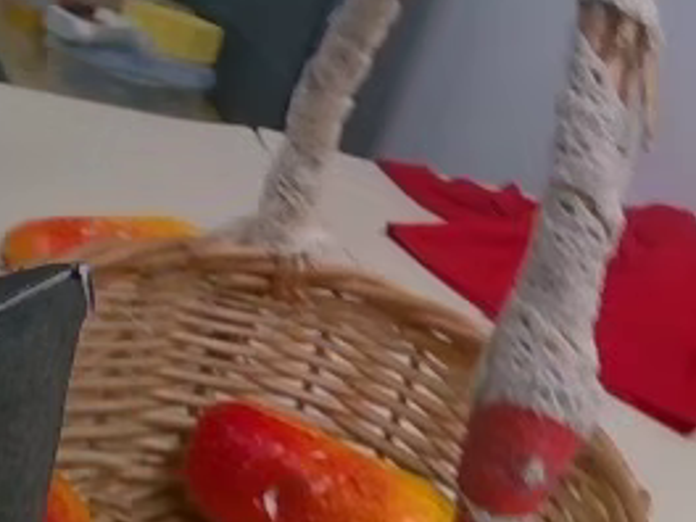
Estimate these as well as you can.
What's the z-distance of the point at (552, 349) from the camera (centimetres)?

Looks like 16.7 centimetres.

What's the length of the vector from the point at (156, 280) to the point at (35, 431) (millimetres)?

About 235 millimetres.

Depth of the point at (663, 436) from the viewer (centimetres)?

61.5 centimetres or so.

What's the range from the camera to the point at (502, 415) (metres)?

0.166 metres from the camera.

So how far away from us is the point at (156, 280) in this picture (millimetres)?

It's 321 millimetres away.

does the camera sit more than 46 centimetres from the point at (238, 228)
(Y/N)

N

